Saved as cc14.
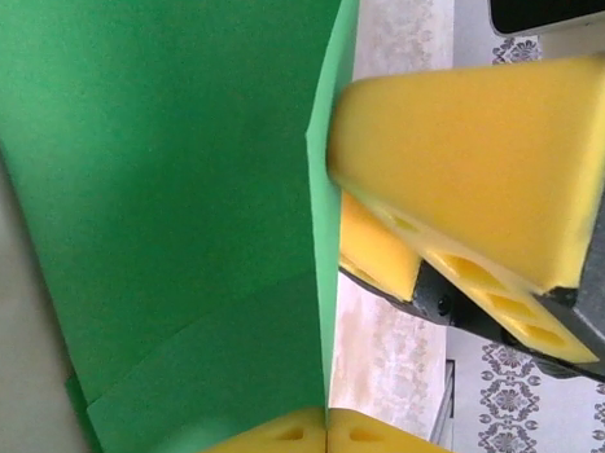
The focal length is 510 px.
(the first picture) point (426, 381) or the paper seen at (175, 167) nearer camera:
the paper seen at (175, 167)
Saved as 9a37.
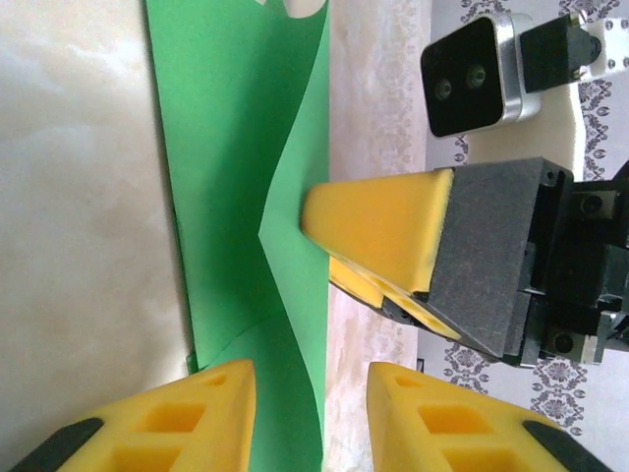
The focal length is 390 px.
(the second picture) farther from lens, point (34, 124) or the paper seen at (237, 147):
the paper seen at (237, 147)
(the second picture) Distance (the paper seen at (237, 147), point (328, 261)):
45 millimetres
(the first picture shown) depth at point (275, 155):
77 millimetres
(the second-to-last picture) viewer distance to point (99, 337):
81 millimetres
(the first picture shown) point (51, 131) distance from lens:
71 millimetres
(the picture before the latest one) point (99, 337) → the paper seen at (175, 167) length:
30 millimetres
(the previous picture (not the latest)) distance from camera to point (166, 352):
85 millimetres
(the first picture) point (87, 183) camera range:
75 millimetres
